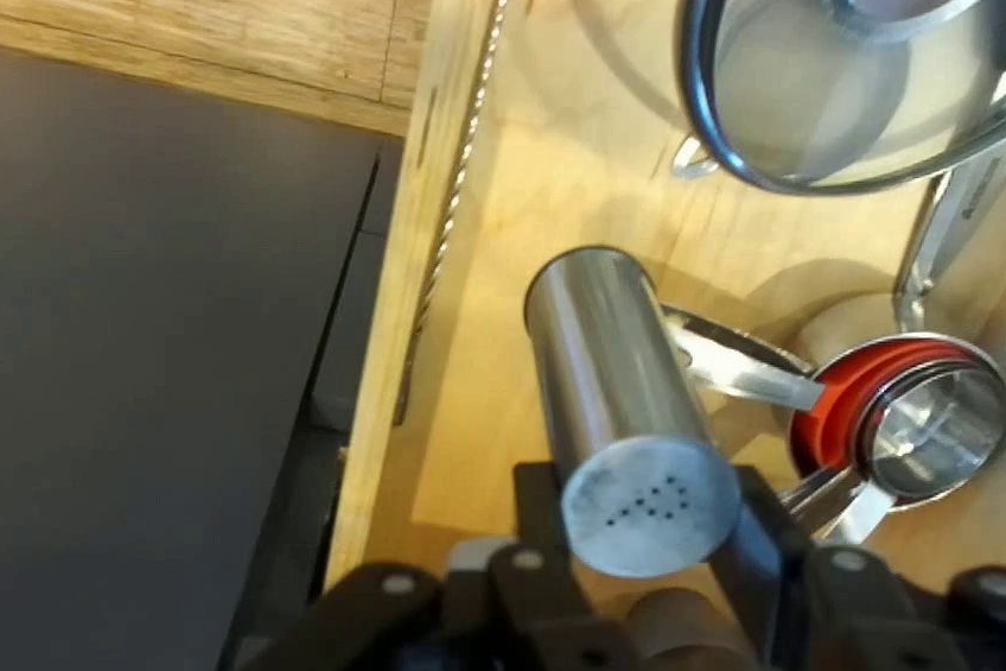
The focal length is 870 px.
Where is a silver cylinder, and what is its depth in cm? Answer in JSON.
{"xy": [650, 501], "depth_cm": 15.9}
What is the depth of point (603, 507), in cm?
15.9
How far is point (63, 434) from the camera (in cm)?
36.7
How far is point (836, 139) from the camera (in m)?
0.320
